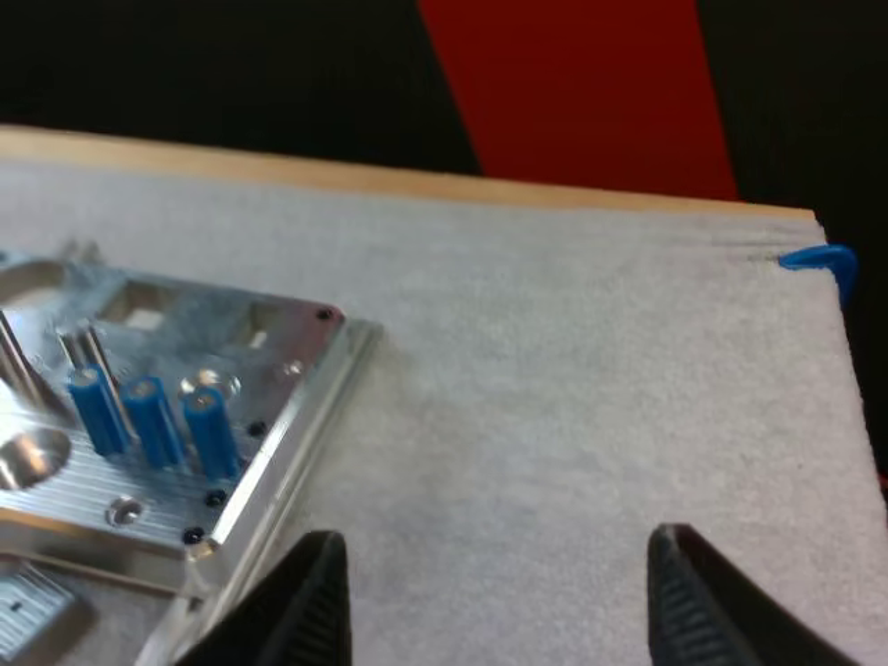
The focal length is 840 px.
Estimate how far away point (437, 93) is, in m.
1.026
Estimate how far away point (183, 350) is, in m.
0.487
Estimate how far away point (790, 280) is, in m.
0.620
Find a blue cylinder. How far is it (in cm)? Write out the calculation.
Location: (88, 382)
Edges: (81, 418), (115, 404)
Size in pixels = √((115 - 81)² + (418 - 404)²) = 37 px
Real size ≈ 1.7 cm
Depth = focal length · real size / size in pixels = 840 · 1.7 / 37 = 38.6 cm
